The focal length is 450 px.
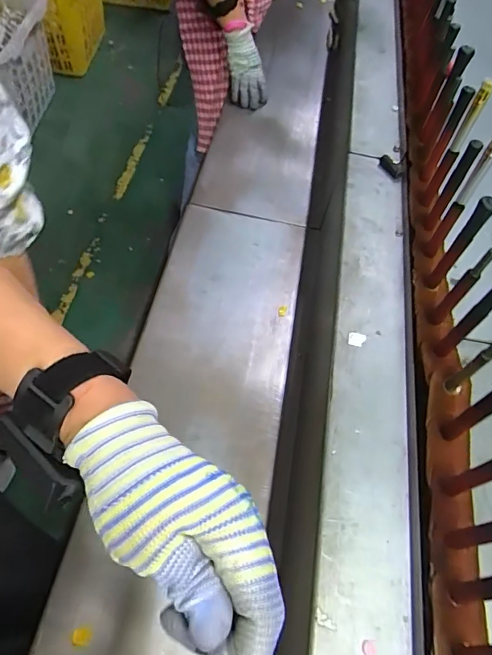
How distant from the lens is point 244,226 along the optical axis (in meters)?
0.89

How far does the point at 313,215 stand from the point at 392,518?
24.40 inches

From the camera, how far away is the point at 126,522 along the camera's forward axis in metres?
0.21

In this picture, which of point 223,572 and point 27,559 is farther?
point 27,559

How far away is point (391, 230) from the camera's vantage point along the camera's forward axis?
0.65 metres

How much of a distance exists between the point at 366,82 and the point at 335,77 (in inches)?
14.94

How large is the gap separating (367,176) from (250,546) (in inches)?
24.73

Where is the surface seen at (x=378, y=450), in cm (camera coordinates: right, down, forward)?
(14.1, 13.1, 47.8)

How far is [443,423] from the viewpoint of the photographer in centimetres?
46.4

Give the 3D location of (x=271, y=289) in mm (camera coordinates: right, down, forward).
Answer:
(46, -68, 813)

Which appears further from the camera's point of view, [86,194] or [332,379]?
[86,194]

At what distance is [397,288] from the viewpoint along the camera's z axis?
596mm

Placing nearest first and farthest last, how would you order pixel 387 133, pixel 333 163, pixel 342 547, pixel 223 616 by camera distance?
1. pixel 223 616
2. pixel 342 547
3. pixel 387 133
4. pixel 333 163

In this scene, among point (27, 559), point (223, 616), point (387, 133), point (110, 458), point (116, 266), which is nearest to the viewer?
point (223, 616)

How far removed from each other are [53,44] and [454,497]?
230.7cm

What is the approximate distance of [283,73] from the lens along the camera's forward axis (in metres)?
1.24

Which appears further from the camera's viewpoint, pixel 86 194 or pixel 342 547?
pixel 86 194

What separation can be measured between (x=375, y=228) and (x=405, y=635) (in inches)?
19.42

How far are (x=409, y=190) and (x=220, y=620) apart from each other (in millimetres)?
653

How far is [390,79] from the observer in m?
0.83

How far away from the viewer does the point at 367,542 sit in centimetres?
42.5

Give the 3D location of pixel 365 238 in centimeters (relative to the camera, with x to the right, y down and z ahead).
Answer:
(17.0, -12.6, 64.1)

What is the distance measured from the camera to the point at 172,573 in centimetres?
21.5
